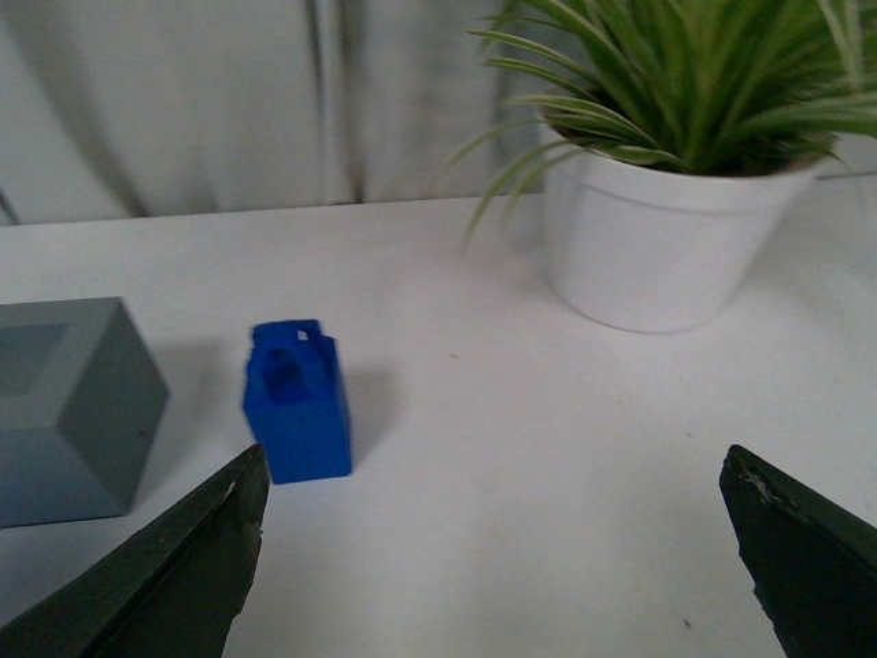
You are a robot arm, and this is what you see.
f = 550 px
**Question:** Looking at the gripper, is the potted plant off to its left or its right?
**Answer:** Right.

**Question:** Along the gripper's pointing direction, how far is the fingertip plane from the potted plant?
**Answer:** Roughly 28.3 centimetres.

**Question:** In its own camera frame, must the tool tip rise or drop to point straight at the potted plant?
**Answer:** Up.

